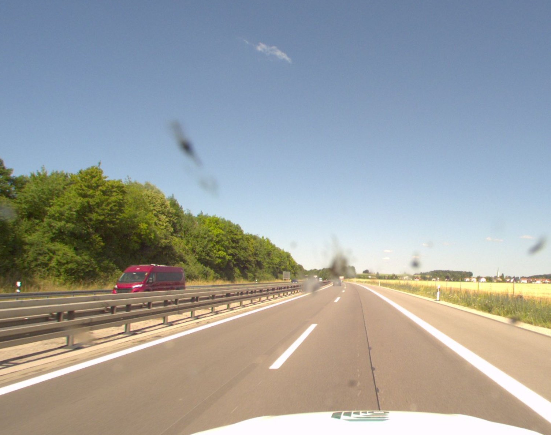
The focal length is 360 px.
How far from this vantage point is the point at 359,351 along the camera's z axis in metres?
6.84

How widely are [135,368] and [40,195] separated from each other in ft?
106

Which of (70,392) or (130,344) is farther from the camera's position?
(130,344)

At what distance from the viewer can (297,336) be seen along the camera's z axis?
926 cm

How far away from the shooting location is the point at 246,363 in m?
6.50

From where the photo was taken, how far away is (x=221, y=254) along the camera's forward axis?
66.6 m

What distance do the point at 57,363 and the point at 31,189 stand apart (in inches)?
1194

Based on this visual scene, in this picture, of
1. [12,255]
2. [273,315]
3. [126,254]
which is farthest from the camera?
[126,254]

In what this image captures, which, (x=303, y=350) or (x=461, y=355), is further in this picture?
(x=303, y=350)

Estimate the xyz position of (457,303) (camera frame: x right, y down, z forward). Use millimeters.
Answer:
(10534, 4815, 18527)

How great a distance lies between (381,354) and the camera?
254 inches

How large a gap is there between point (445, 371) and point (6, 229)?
3338 centimetres

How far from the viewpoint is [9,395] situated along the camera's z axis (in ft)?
17.9

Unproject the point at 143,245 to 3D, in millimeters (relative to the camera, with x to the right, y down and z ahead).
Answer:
(-15595, 3804, 48986)

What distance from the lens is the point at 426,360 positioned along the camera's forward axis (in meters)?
5.66

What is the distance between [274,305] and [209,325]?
29.4ft

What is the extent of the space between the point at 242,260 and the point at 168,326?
69.7 m

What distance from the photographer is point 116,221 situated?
38997mm

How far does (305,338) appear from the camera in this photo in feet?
29.0

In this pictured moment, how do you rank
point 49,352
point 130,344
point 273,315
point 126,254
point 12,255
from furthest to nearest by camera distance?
point 126,254 > point 12,255 > point 273,315 > point 130,344 > point 49,352

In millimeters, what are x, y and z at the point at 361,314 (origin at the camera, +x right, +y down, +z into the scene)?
(3569, 3944, 13945)

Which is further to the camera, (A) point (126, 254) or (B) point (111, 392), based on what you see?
(A) point (126, 254)

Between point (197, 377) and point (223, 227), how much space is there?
207 feet
